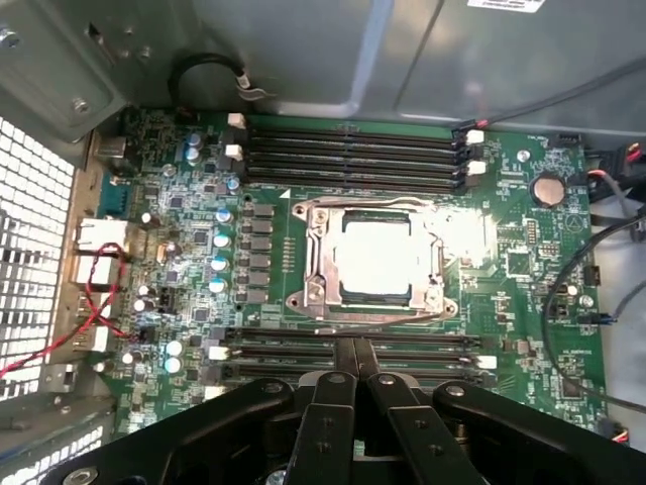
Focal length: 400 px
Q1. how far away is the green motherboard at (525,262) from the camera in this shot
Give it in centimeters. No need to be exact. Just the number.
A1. 25

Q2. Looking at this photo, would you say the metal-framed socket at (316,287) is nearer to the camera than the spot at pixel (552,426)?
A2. No.

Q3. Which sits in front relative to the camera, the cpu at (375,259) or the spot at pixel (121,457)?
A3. spot at pixel (121,457)

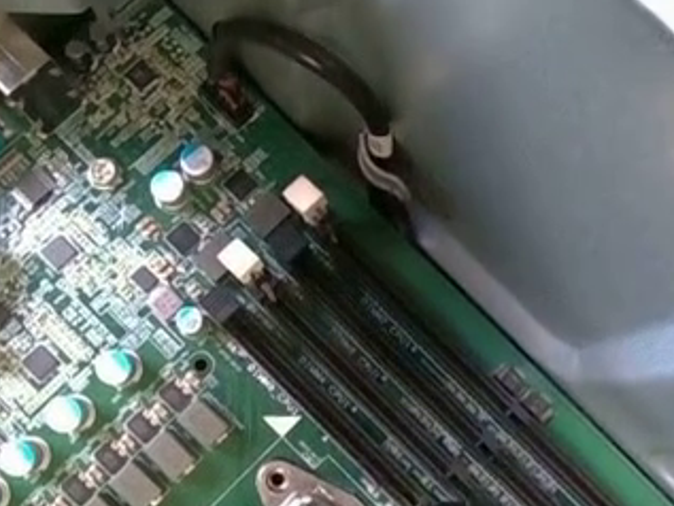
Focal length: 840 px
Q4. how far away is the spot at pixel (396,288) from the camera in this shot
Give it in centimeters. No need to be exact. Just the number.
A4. 20

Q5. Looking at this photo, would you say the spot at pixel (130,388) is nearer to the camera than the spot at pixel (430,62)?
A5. No.

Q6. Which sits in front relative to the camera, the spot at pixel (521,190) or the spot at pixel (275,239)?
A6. spot at pixel (521,190)

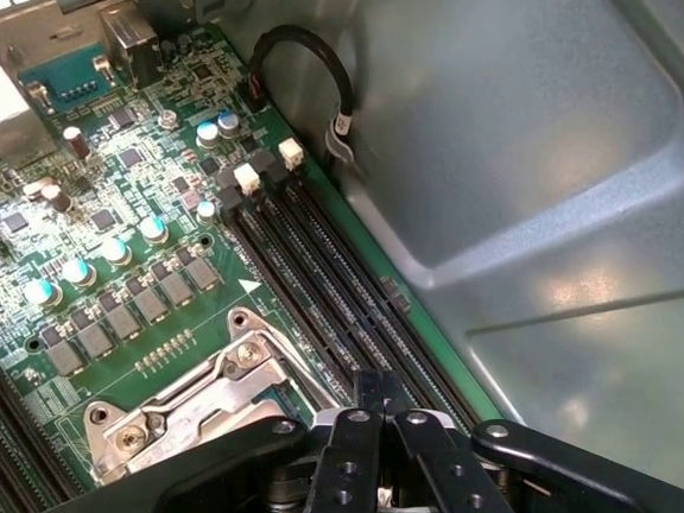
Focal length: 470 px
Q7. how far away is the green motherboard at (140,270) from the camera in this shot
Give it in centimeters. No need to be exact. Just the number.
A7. 17

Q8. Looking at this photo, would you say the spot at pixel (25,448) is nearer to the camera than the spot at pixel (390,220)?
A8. Yes.

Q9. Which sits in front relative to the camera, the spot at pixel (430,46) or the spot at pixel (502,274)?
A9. spot at pixel (430,46)

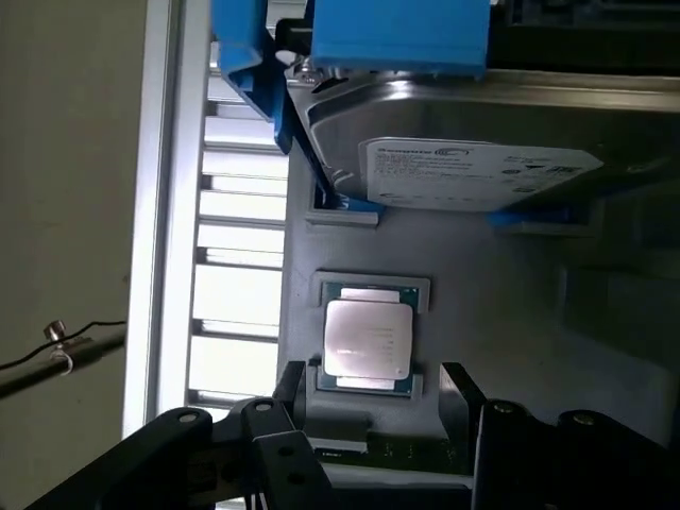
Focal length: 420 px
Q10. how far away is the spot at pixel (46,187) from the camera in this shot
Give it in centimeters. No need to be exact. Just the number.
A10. 111

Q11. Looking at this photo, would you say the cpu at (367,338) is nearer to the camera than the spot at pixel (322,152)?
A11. No.

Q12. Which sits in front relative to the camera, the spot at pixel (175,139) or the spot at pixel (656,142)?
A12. spot at pixel (656,142)

